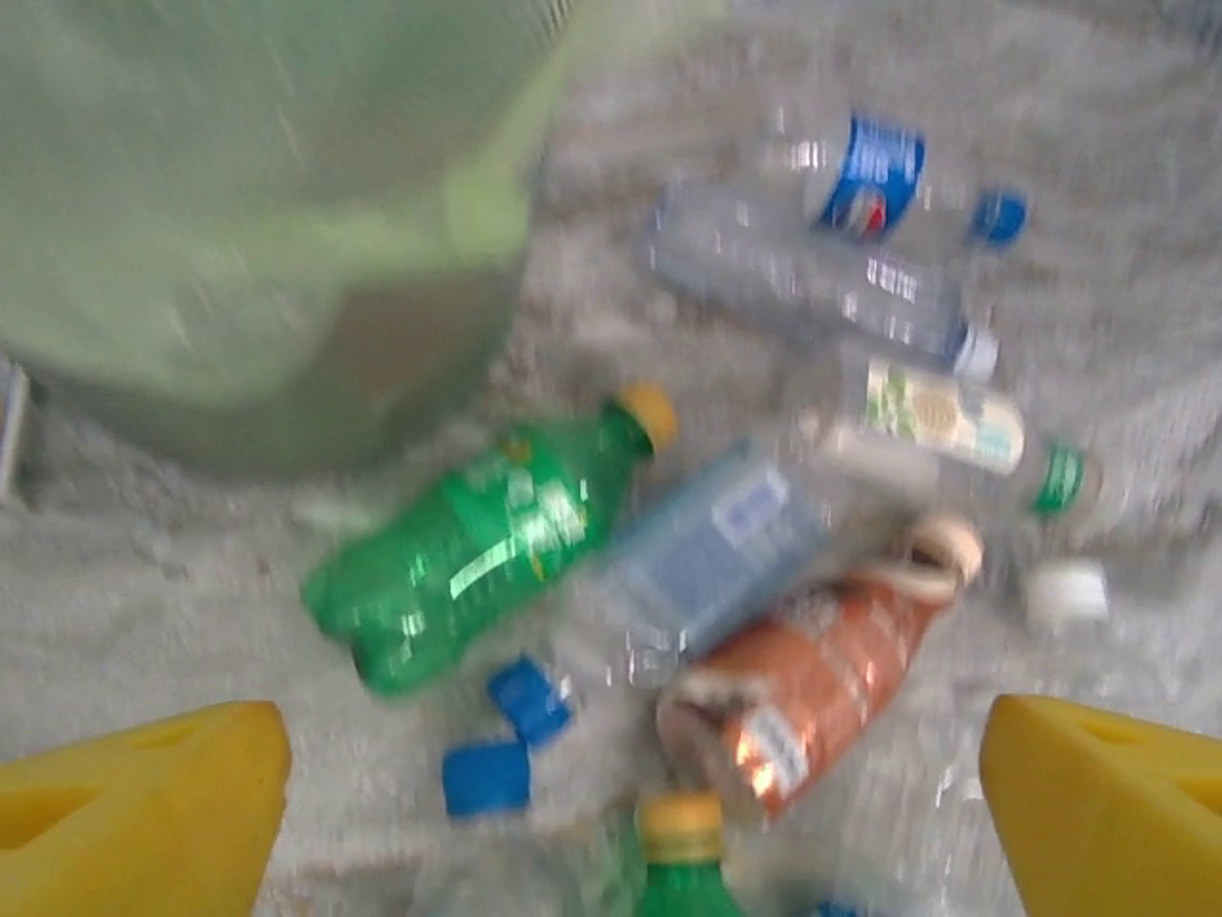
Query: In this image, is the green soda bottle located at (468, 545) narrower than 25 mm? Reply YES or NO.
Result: NO
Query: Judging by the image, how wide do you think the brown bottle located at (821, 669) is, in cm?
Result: Maybe 5.1 cm.
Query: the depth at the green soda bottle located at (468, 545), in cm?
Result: 26.6 cm.
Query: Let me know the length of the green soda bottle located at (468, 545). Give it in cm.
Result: That's around 15.5 cm.
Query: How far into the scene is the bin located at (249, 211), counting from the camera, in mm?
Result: Around 132 mm.
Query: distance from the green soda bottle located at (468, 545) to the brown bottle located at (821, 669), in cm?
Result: They're about 13.4 cm apart.
